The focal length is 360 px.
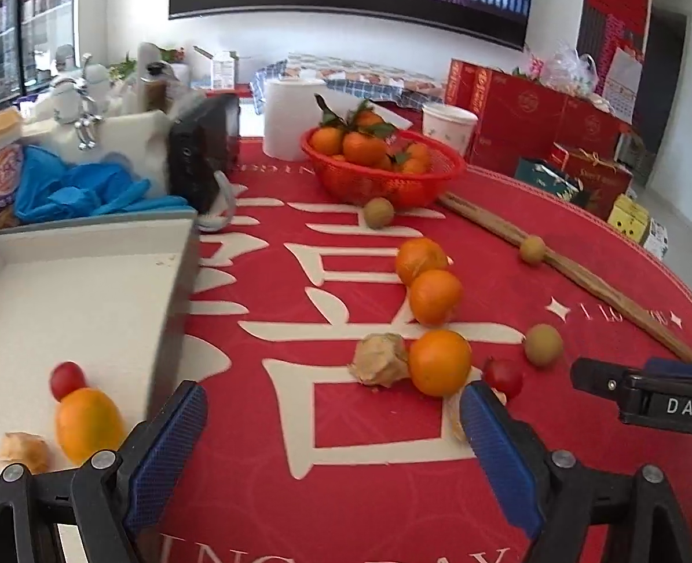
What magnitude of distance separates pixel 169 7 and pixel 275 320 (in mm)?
1924

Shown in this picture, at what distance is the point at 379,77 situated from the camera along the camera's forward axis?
138.9 cm

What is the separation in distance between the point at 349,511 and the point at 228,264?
0.19 m

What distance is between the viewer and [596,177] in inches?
49.94

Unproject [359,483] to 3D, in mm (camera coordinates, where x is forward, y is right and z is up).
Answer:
(142, 7, -91)

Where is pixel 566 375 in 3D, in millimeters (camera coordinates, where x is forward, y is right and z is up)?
(201, 149, -62)

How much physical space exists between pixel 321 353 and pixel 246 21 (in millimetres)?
1872

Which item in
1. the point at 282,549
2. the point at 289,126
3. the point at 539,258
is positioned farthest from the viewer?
the point at 289,126

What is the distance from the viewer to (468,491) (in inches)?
5.55

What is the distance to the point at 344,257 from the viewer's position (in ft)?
0.90

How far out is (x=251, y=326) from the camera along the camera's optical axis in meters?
0.21

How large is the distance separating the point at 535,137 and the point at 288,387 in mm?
1565

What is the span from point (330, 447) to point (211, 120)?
27.3 centimetres

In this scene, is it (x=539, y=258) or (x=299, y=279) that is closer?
(x=299, y=279)

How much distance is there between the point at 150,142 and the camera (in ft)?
0.82

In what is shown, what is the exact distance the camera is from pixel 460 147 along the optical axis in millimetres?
414

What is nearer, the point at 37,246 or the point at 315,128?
the point at 37,246

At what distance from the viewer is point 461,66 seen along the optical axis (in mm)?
1282

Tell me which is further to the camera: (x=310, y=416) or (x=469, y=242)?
(x=469, y=242)

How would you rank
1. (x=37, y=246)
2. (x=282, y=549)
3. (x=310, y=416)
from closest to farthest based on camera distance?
1. (x=282, y=549)
2. (x=310, y=416)
3. (x=37, y=246)

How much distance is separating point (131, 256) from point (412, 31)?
1.85 meters

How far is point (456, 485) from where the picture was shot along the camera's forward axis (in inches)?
5.65

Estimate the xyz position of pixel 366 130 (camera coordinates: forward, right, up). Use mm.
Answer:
(326, 21, 147)
